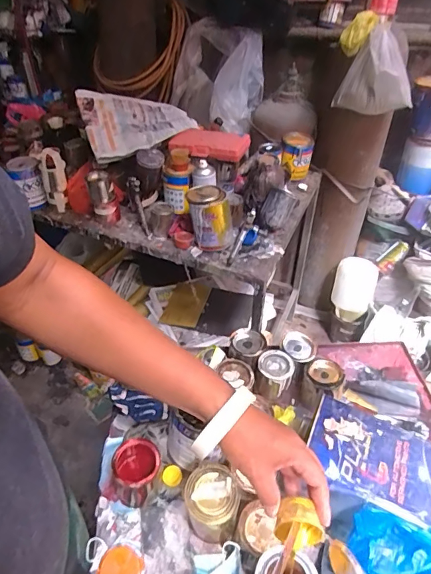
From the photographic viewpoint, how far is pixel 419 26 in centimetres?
147.4

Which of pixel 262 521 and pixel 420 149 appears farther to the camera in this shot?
pixel 420 149

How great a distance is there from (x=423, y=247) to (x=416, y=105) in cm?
50.7

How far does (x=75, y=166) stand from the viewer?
4.267 feet

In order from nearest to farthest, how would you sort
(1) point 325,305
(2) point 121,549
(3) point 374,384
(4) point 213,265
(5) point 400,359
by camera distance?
(2) point 121,549 → (3) point 374,384 → (5) point 400,359 → (4) point 213,265 → (1) point 325,305

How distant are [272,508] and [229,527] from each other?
23.3 cm

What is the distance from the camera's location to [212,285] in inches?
64.84

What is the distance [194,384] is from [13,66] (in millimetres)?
2128

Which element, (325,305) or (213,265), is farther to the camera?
(325,305)

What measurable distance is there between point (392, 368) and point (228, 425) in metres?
0.580

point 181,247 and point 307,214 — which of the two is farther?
point 307,214

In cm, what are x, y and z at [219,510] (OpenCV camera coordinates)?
(0.5, 28.9, 56.7)

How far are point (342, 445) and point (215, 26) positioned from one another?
1576mm

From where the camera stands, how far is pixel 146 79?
5.565 feet

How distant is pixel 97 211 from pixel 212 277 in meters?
0.591

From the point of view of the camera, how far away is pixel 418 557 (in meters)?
0.534

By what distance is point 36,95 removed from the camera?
74.10 inches

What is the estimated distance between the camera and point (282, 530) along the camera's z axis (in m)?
0.454

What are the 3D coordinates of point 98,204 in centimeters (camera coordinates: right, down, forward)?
(-33.5, -23.8, 118.2)

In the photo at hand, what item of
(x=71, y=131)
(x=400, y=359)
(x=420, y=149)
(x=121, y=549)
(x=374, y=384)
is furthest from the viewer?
(x=420, y=149)

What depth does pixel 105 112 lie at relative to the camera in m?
1.276

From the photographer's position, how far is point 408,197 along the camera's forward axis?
165.3 centimetres

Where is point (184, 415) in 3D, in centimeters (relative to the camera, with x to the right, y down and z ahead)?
(-4.6, 19.0, 63.9)
